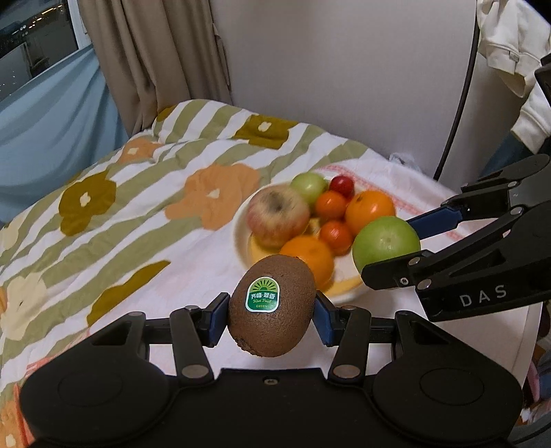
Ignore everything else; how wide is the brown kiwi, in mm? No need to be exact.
46mm.
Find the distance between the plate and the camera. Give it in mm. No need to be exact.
272mm.
